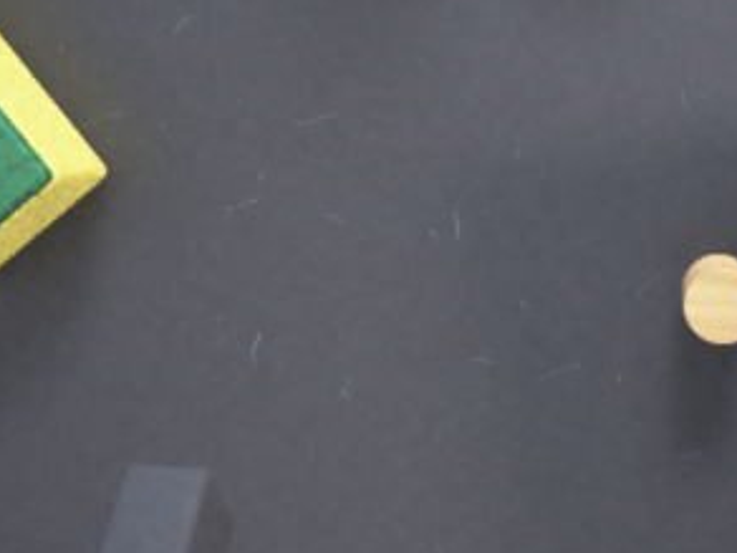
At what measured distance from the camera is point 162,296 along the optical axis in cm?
35.2

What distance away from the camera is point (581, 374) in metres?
0.319

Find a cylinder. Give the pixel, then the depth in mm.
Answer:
[720, 299], 276 mm

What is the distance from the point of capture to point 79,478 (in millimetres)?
368

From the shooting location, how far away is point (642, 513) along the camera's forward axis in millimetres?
319

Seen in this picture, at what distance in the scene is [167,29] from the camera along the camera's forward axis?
0.339 metres
